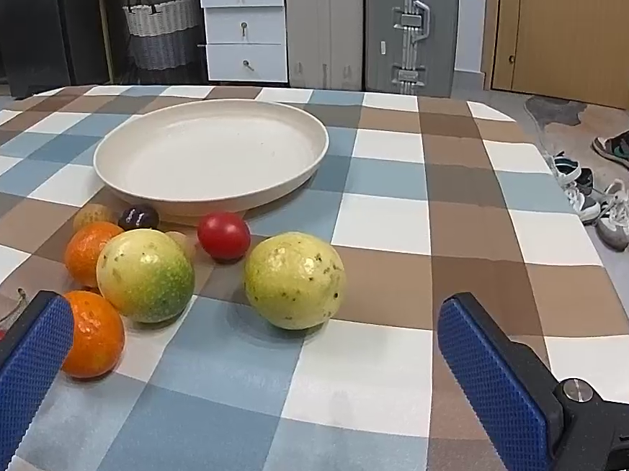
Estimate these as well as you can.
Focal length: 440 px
Of the green fruit located at <292, 275> and the small red tomato located at <225, 236>, which object has the smaller physical size? Answer: small red tomato
To get the green fruit located at <292, 275> over to the cream plate located at <197, 158>, would it have to go right or left in the image? Answer: left
in the picture, is the cream plate located at <197, 158> down or up relative to the small red tomato located at <225, 236>? Answer: up
Taking the cream plate located at <197, 158> as the reference, is the small red tomato located at <225, 236> farther or closer from the camera's point of view? Answer: closer
